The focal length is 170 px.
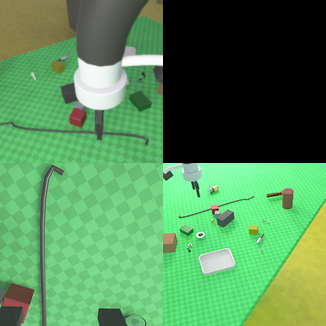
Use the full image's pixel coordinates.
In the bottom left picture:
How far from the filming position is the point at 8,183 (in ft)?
0.564

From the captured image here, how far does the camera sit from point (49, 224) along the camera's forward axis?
19.0 centimetres

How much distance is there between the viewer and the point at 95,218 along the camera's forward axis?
19.1 cm

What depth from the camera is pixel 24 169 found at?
168 millimetres

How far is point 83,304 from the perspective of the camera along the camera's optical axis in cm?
23.2

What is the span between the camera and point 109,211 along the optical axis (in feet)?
0.621

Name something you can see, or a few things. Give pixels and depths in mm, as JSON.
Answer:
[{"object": "block", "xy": [18, 297], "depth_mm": 195}]

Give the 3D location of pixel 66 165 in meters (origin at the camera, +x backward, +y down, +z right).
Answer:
(-0.170, -0.078, -0.015)

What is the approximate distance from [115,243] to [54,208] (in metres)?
0.080

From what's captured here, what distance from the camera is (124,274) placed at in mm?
219

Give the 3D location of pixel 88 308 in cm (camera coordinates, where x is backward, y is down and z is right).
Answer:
(-23.5, 8.5, 0.9)

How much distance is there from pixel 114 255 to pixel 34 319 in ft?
0.461

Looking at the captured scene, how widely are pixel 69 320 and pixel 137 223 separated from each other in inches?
6.18

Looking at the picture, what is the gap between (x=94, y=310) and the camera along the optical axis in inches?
9.34
